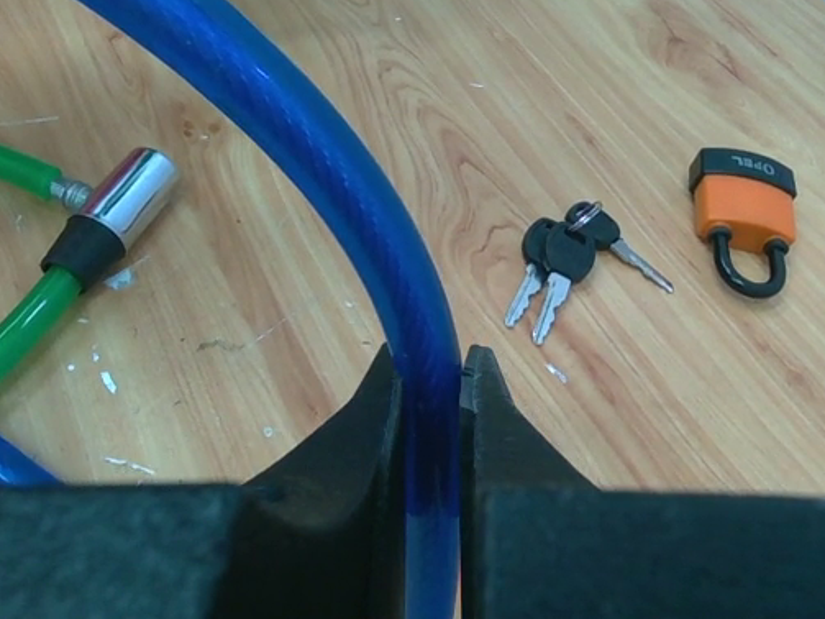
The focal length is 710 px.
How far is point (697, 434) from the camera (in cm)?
25.5
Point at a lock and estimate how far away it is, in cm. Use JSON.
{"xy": [742, 184], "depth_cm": 31.4}
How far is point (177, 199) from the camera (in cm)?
27.8
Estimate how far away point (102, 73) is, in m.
0.314
